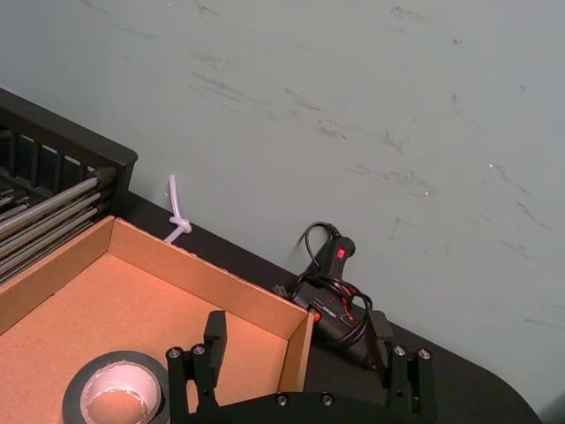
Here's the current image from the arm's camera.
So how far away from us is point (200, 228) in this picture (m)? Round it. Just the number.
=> 0.41
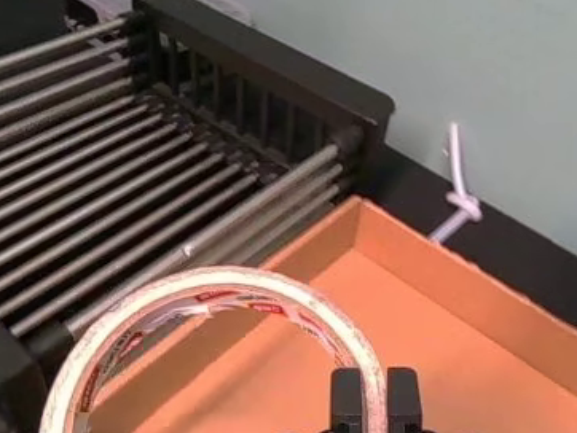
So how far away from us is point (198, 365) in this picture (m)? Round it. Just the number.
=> 0.32
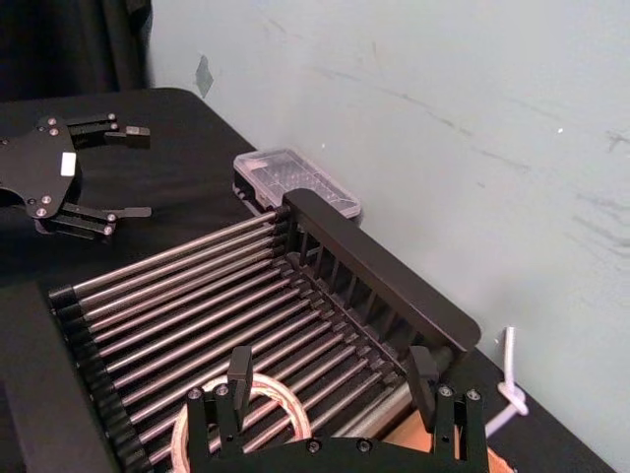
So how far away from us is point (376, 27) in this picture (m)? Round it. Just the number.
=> 0.37
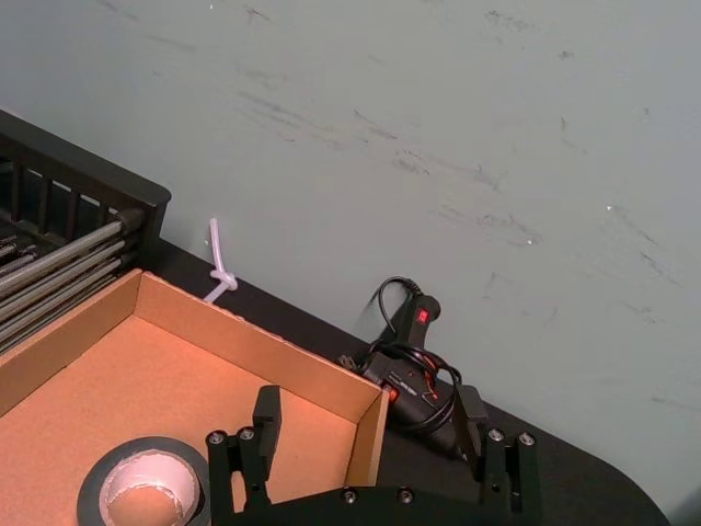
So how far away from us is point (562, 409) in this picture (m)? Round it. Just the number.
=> 0.41
